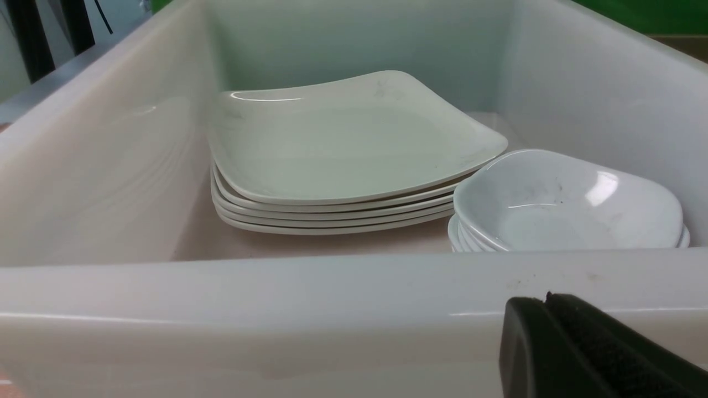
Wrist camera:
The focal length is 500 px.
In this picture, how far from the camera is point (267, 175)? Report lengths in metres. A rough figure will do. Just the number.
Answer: 0.43
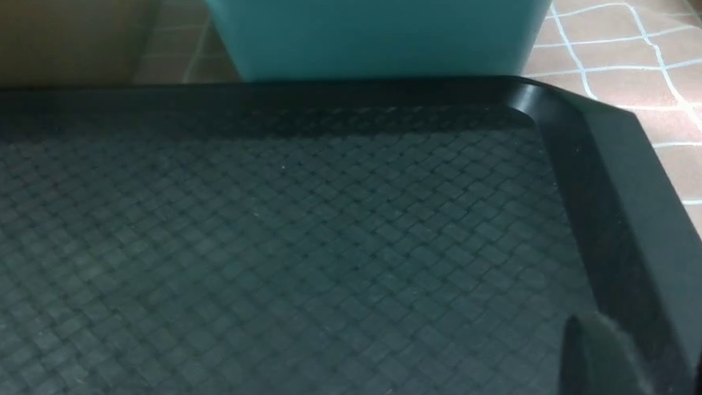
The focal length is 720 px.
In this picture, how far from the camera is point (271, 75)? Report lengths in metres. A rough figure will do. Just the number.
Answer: 0.44
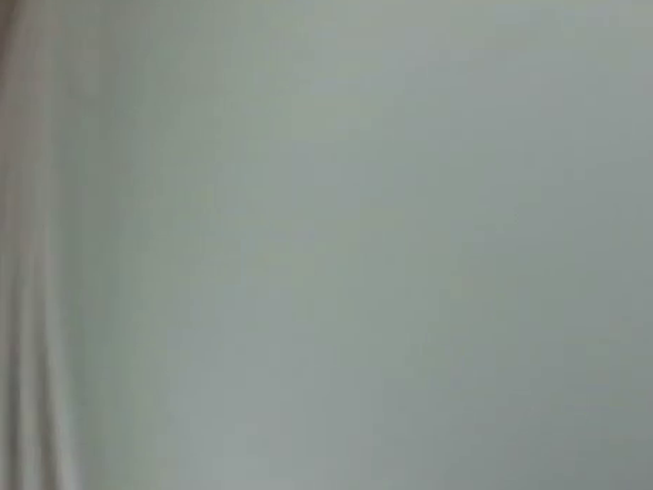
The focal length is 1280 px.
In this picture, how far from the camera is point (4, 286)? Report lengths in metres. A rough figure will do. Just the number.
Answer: 0.23
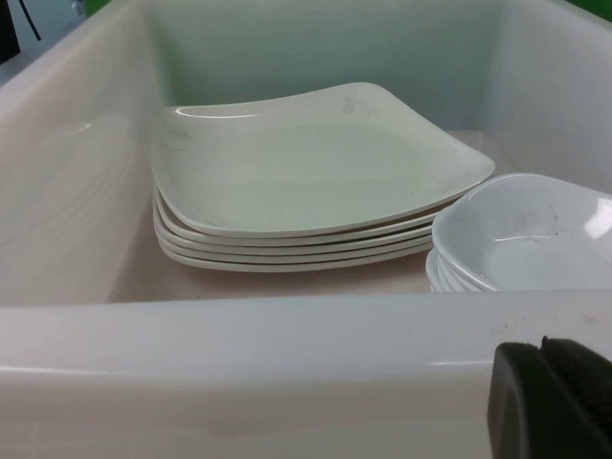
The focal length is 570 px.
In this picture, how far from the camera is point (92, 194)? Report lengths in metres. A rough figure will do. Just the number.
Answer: 0.38
